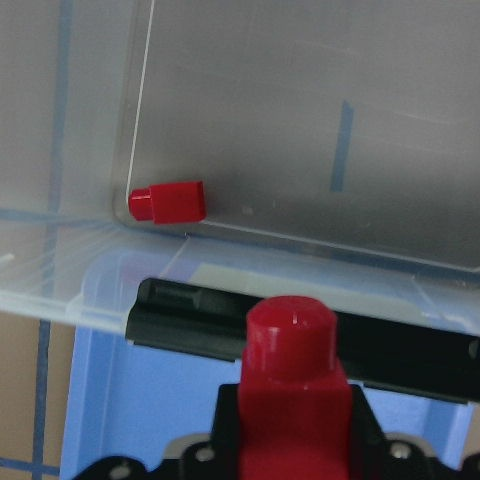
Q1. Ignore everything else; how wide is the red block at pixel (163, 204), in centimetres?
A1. Around 3.0 cm.

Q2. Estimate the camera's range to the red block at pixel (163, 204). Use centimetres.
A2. Around 35.6 cm.

